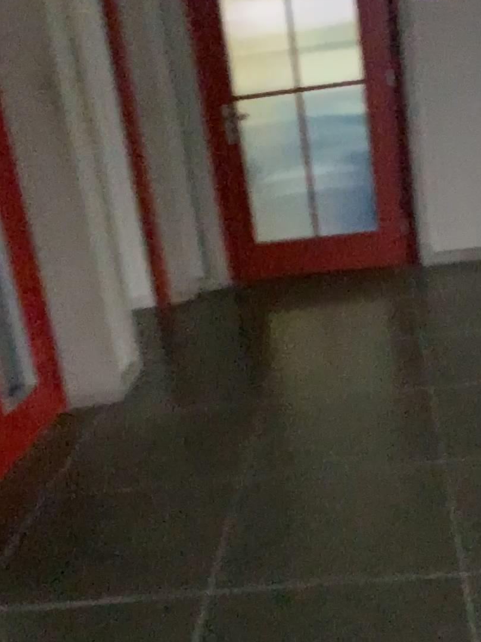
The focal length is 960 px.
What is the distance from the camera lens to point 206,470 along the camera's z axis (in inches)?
132

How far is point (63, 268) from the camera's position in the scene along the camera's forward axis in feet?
13.2

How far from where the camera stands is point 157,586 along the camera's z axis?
2671 mm

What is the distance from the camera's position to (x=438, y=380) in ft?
12.5

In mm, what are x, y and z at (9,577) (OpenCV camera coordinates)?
(-666, 744, 2833)

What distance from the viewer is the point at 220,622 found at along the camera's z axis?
2.45 meters

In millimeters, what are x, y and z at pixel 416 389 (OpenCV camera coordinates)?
(694, 272, 3746)

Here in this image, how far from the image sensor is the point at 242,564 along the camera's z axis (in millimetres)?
2717

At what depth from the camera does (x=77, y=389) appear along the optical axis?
4142 millimetres

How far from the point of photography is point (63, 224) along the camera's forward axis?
3973mm

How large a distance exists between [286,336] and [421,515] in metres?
1.91

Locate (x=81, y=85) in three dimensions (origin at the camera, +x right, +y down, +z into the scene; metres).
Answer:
(-0.70, -1.03, 4.26)

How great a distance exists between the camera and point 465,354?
4037mm
